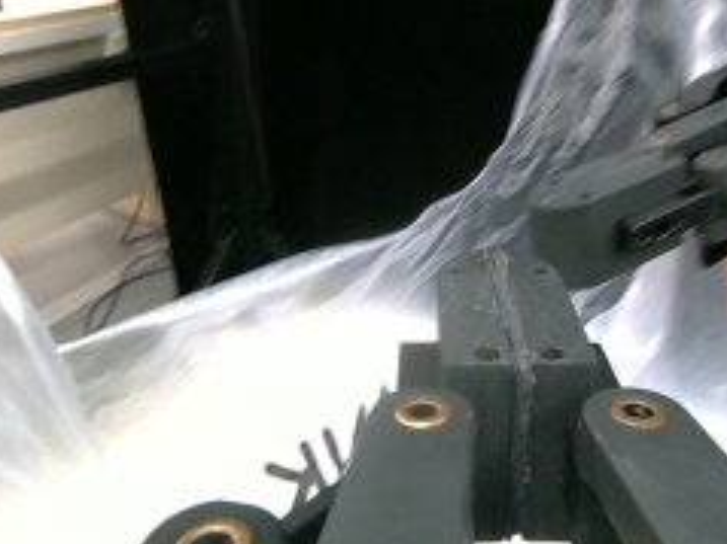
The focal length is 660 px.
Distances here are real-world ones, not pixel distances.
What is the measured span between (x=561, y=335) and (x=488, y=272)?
4.0cm

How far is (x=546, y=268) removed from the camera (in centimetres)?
11.9

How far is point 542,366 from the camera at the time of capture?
7.9 cm

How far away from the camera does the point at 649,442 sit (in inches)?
2.57

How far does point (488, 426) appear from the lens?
81mm

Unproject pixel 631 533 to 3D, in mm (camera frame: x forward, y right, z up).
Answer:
(58, 25, -24)

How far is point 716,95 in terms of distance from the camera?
0.185 meters

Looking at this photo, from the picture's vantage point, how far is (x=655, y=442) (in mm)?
65

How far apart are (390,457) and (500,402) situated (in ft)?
0.069

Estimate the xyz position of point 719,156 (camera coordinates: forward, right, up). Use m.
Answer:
(0.152, 0.087, 0.028)

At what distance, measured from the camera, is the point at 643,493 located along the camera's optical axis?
0.058 metres

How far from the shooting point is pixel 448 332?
90 mm

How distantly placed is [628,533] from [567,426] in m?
0.021
